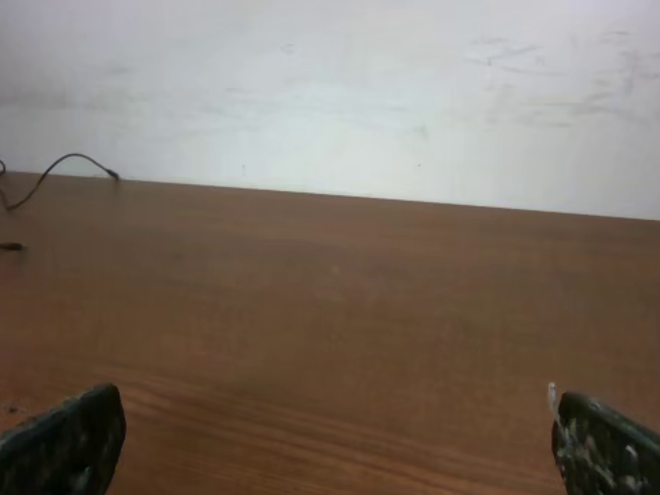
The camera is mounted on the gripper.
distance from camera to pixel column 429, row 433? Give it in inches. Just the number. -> 11.4
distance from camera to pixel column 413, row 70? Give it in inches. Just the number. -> 21.5
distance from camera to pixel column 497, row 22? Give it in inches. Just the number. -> 19.5
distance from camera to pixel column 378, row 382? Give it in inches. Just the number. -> 13.1
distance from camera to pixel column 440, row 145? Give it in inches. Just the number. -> 22.8
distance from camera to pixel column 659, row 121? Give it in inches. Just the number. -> 19.4
